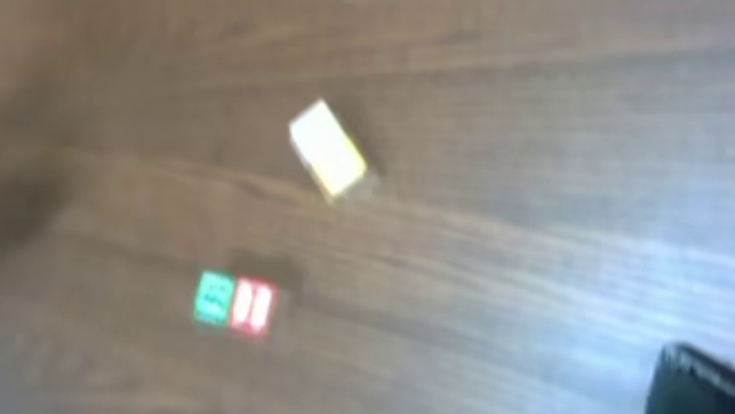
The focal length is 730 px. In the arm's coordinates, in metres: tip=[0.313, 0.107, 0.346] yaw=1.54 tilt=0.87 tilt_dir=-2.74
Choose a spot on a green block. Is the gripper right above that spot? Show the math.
Green block: pixel (214, 288)
Spot straight below the gripper: (585, 377)
Gap right in the image ≈ -0.229 m
Gap up in the image ≈ 0.057 m
Image right, in the arm's axes = (cos(yaw), sin(yaw)) = (cos(1.54), sin(1.54)) = (0.031, 1.000)
Image up, in the arm's axes = (-sin(yaw), cos(yaw)) = (-1.000, 0.031)
Move = gap right * image right + gap up * image up = -0.229 * (0.031, 1.000) + 0.057 * (-1.000, 0.031) = (-0.064, -0.227) m
New position = tip + move = (0.313, 0.107) + (-0.064, -0.227) = (0.249, -0.120) m
Length of the move = sqrt((-0.064)^2 + (-0.227)^2) = 0.236 m
Lined up (within 0.02 m)? 0.236 >= 0.02, so no
